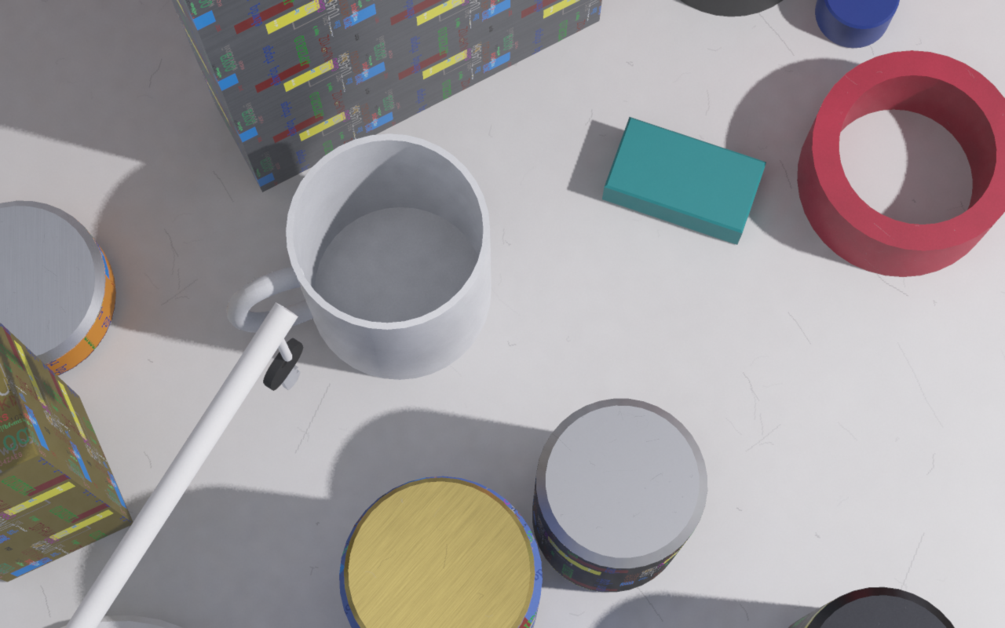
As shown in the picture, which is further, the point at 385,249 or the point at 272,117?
the point at 385,249

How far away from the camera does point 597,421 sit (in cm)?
81.4

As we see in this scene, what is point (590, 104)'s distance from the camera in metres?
0.966

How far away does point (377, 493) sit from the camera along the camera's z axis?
36.09 inches

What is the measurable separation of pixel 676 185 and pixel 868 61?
0.111m

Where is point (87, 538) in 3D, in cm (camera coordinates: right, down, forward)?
(-19.7, 10.7, 89.7)

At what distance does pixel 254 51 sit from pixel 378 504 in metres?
0.197

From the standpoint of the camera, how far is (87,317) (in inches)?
35.55

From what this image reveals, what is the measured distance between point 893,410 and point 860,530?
62 mm

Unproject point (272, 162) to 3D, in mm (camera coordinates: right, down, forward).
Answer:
(-113, -74, 922)

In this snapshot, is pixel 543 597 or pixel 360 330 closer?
pixel 360 330

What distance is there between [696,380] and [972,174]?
0.178 m

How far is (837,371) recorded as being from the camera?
3.057ft

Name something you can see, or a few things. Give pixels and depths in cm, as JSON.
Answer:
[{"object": "mug", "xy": [385, 257], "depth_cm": 94.1}, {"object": "block", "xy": [683, 180], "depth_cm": 93.2}]

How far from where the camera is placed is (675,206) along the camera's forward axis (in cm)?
92.9

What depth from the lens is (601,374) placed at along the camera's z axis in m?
0.931

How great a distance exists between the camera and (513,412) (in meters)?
0.927
